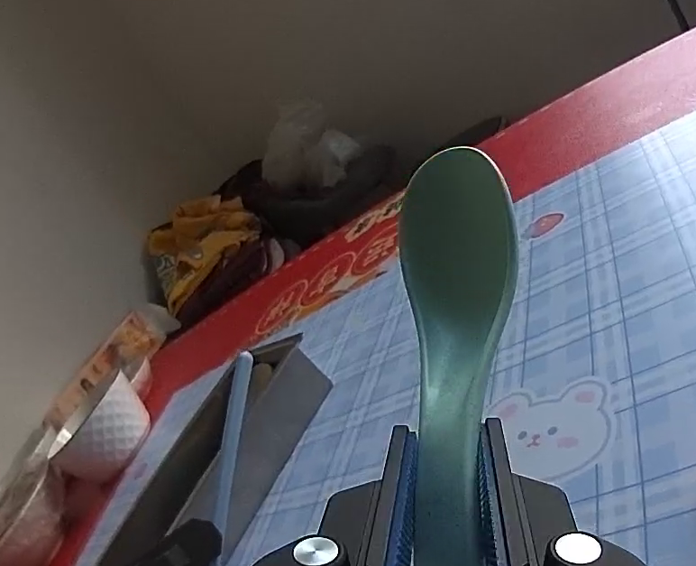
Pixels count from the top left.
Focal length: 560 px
### Looking at this photo, what's the depth of the green spoon at x=459, y=291? Answer in a sentence.
From where the picture was taken, the green spoon at x=459, y=291 is about 14.5 centimeters away.

### I'm checking: the spot at x=540, y=476 further than 29 centimeters from the camera?
no

### Checking: how far is the spot at x=314, y=84 from my camera right now? Answer in a sentence.
The distance from the camera to the spot at x=314, y=84 is 134.2 centimeters.

### depth of the spot at x=564, y=121
Answer in a sentence.
The distance between the lens and the spot at x=564, y=121 is 46.0 centimeters.

### Does the spot at x=71, y=292 lie farther from the camera than the spot at x=515, y=539?
yes

### How far is the spot at x=614, y=290 from me, looking through this camera? Answer in a sentence.
The estimated depth of the spot at x=614, y=290 from the camera is 23.5 centimeters.

